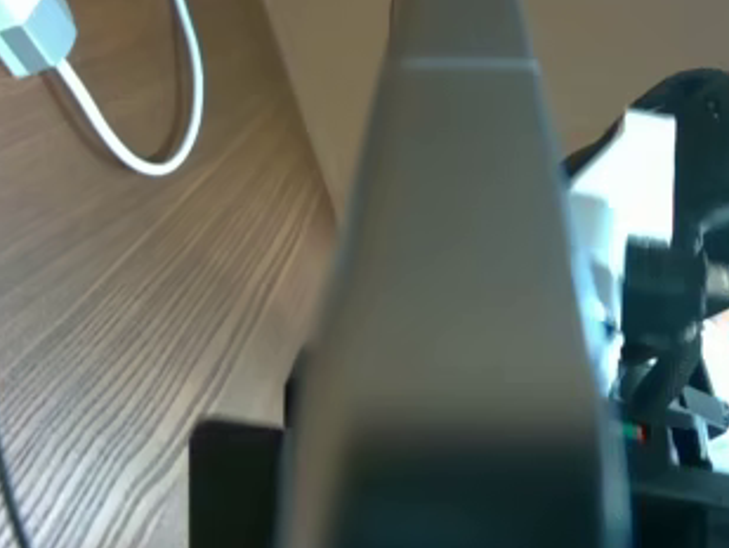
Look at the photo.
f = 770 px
Q: What's the distance to pixel <88, 93> from the camera position (cm)? Just the number.
A: 52.4
Q: distance pixel <88, 93> and pixel <24, 206>
Measure in cm. Just the number.
A: 11.2
Q: What depth would a depth sensor at the camera report for pixel <60, 230> (cm)? Just the number.
A: 47.1
Q: Tell me which of pixel <24, 206> and pixel <251, 338> is more distant from the lens.
A: pixel <251, 338>
